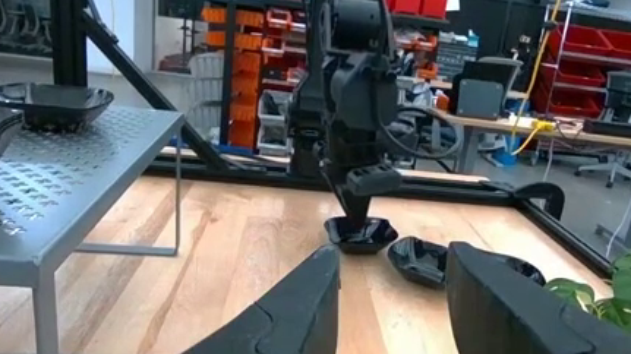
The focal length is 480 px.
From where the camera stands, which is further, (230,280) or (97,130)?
(230,280)

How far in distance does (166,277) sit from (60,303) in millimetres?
93

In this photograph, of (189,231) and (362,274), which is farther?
(189,231)

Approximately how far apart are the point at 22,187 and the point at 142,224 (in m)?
0.349

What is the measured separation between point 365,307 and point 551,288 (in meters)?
0.171

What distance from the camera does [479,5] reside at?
14.209ft

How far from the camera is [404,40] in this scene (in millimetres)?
2257

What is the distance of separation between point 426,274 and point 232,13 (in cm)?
238.0

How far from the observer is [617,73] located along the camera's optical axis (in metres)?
3.354

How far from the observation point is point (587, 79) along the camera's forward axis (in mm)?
3359

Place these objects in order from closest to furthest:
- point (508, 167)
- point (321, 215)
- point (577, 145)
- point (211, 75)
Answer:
point (321, 215) < point (577, 145) < point (211, 75) < point (508, 167)

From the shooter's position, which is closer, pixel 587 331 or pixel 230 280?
pixel 587 331

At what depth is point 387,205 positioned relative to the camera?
2.429ft

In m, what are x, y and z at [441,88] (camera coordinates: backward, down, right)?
(-2.404, -0.454, 0.648)

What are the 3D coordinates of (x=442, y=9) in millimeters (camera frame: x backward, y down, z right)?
(-2228, -797, 608)

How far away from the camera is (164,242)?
1.809 feet

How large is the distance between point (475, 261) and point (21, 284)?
6.69 inches

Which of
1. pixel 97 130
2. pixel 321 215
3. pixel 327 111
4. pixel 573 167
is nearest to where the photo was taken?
pixel 97 130

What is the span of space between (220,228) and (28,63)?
4.949 m

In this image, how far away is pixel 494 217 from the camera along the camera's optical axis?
73.5cm

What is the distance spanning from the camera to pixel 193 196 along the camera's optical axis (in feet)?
2.274

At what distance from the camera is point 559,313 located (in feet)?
0.224

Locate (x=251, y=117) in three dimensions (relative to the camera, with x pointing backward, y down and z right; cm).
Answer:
(-267.6, -32.9, -35.4)
